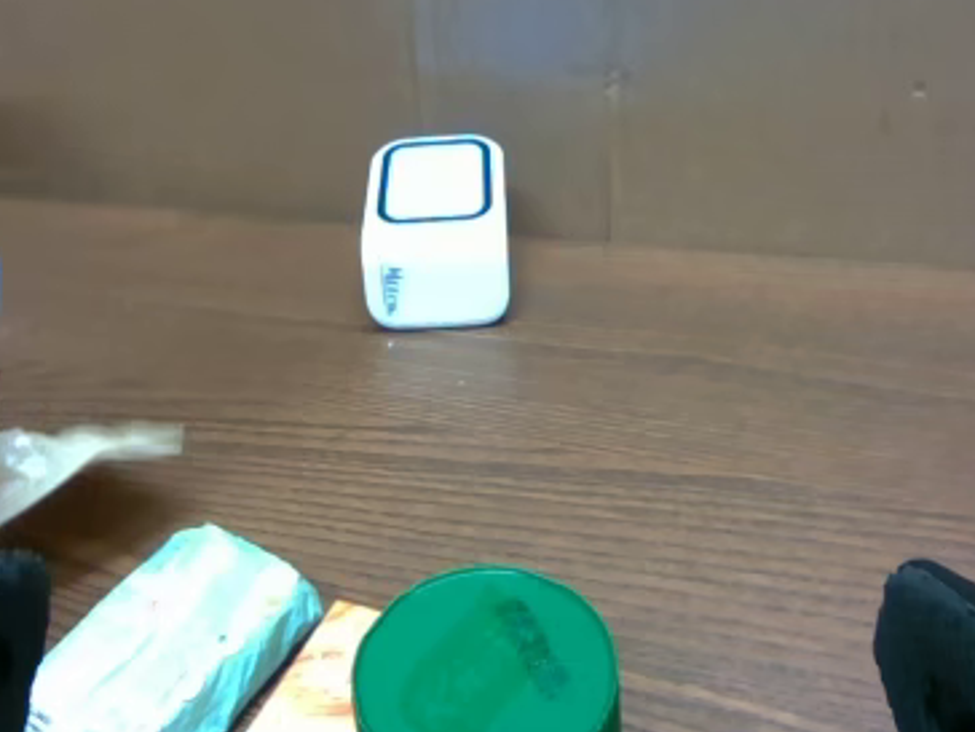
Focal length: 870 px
### Does the green-lidded jar lie closer than 100 mm to the tips of the claw?
no

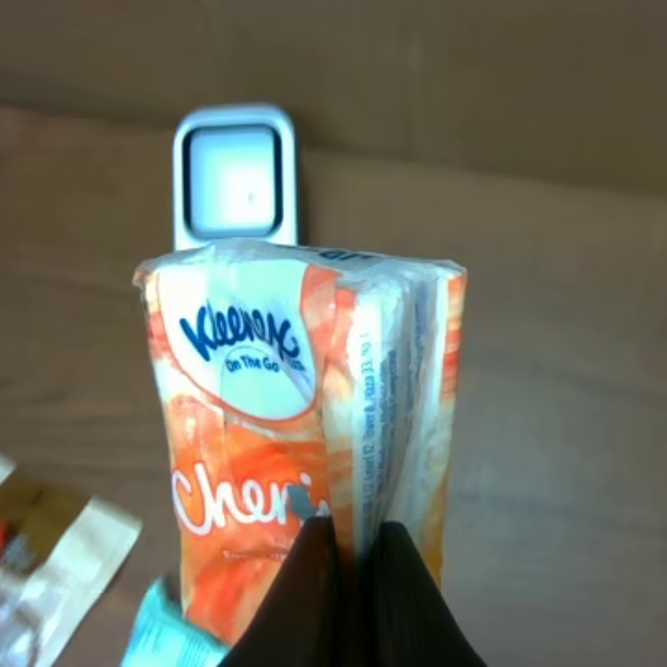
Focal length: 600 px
### Does the packet near (345,395) lie closer than 60 mm to the tips of the claw?
yes

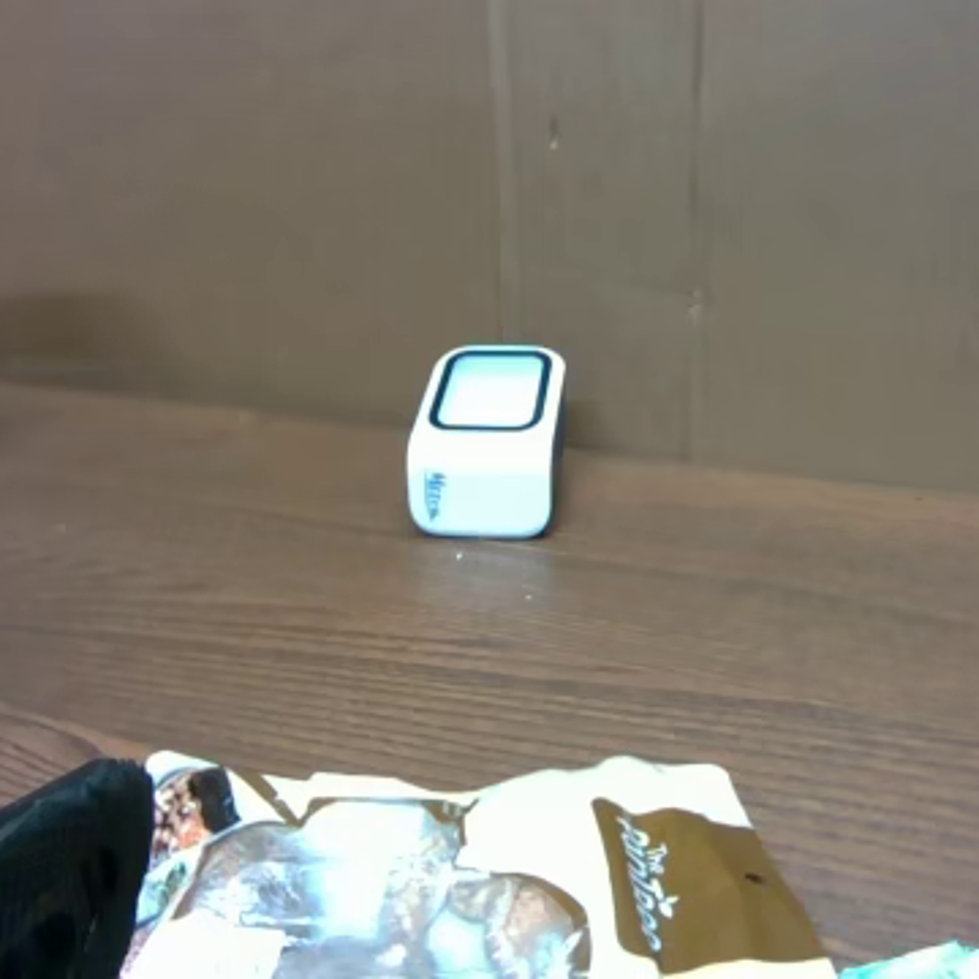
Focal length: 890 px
### Does the snack bag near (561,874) lie closer than 300 mm to the tips of the claw?
yes

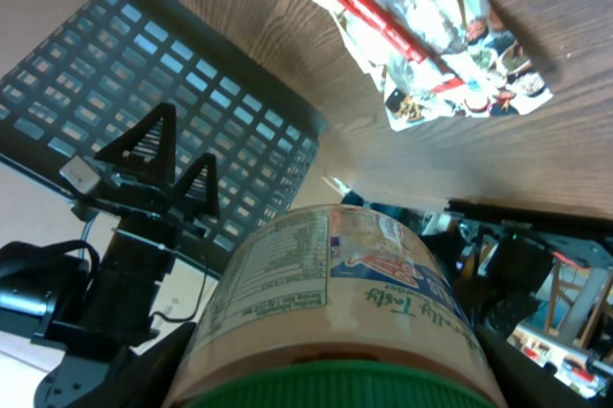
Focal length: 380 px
### Does the green-lidded jar near (326,386) lie closer than 28 mm to the tips of the claw?
no

